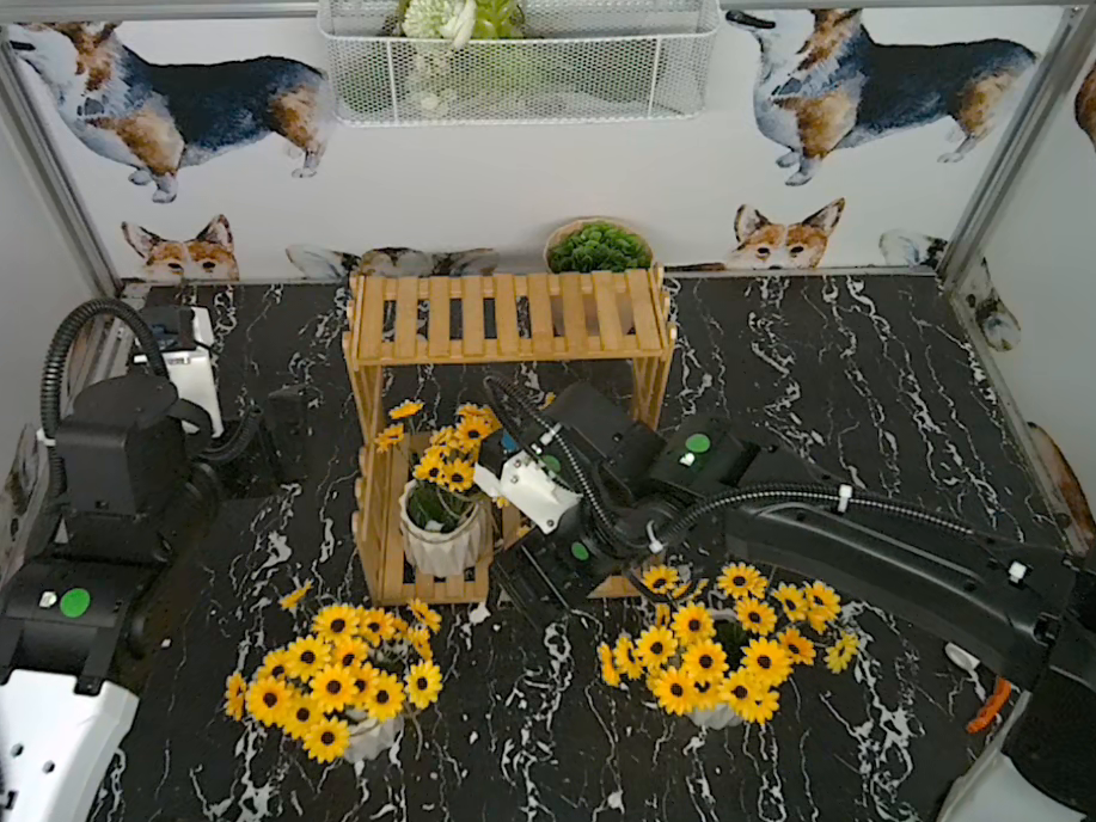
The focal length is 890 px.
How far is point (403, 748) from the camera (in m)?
0.847
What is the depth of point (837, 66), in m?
1.049
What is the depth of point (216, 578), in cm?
96.1
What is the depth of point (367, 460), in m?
0.873
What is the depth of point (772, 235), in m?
1.241
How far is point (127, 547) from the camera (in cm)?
50.9
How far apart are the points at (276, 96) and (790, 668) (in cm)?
82.3
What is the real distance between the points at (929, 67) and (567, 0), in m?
0.449
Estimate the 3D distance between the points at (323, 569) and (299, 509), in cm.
8.1
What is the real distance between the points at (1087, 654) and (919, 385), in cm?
74.4
